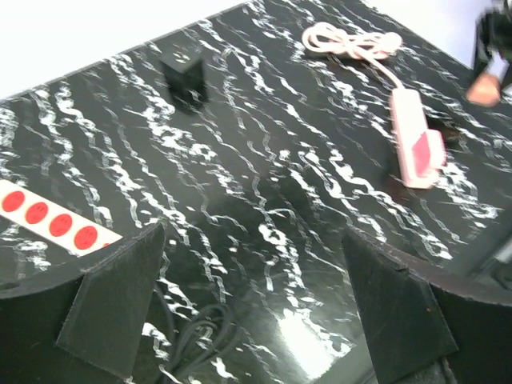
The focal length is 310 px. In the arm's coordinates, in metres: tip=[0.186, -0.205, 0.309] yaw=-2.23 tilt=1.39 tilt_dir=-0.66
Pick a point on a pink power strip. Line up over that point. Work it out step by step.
Pink power strip: at (52, 222)
Spot straight below the gripper: (249, 323)
Error right in the picture ≈ -0.285 m
Error up in the picture ≈ 0.126 m
Picture right, in the arm's axes = (cos(yaw), sin(yaw)) = (cos(-2.23), sin(-2.23)) = (-0.612, -0.790)
Picture up, in the arm's axes = (-sin(yaw), cos(yaw)) = (0.790, -0.612)
Move = error right × picture right + error up × picture up = -0.285 × (-0.612, -0.790) + 0.126 × (0.790, -0.612) = (0.274, 0.148) m
New position = tip + move = (0.186, -0.205) + (0.274, 0.148) = (0.460, -0.057) m
Distance to move = √(0.274² + 0.148²) = 0.311 m
Lined up to begin with (within 0.02 m)? 0.311 ≥ 0.02, so no
